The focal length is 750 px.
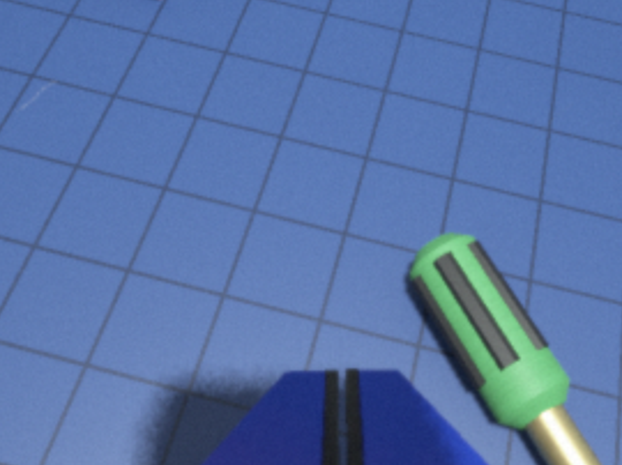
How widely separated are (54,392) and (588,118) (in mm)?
141

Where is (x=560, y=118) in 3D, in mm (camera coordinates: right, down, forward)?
(65, -30, 188)

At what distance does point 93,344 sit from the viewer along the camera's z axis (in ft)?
0.52

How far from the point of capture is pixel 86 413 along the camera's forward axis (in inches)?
5.98

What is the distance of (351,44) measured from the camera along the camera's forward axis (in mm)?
197

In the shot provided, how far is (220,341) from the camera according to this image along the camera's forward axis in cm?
15.9

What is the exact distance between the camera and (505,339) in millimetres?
142

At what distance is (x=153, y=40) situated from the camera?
0.643 ft

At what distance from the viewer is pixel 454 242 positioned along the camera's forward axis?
152 millimetres

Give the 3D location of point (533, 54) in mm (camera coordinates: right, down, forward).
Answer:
(61, -49, 198)

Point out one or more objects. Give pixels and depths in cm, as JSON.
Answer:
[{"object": "screwdriver", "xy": [526, 387], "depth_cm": 13.9}]

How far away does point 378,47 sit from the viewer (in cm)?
19.7
